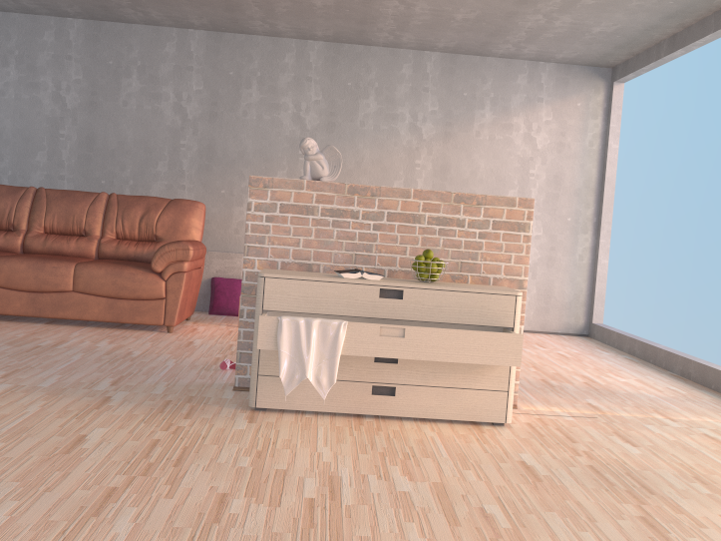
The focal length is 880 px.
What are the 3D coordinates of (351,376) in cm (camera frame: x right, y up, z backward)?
(-4, -47, -392)

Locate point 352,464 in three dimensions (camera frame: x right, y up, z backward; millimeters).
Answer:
(-28, -693, -3165)

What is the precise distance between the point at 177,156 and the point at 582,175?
367 cm

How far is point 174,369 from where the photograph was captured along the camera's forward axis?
482 centimetres

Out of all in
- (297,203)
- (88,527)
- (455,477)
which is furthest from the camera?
(297,203)

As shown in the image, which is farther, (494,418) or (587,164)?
(587,164)

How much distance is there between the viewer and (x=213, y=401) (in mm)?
4066

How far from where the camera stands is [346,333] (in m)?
3.70

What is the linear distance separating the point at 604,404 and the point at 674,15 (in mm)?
2941

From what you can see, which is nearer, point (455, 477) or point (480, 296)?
point (455, 477)

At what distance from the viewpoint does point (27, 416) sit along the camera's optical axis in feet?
11.6

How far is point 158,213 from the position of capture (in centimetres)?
692

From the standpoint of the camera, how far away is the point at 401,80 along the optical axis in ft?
26.1

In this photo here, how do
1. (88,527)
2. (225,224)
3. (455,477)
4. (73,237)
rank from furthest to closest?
1. (225,224)
2. (73,237)
3. (455,477)
4. (88,527)

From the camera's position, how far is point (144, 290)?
620 cm

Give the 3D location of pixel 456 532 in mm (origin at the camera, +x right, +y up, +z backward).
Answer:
(274, -748, -2522)

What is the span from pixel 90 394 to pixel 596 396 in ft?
8.91

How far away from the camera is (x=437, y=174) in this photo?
315 inches

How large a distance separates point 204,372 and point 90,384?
2.31 ft

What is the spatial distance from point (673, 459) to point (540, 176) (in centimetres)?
476

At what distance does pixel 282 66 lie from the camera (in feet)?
25.9

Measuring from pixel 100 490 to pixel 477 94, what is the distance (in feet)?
19.8
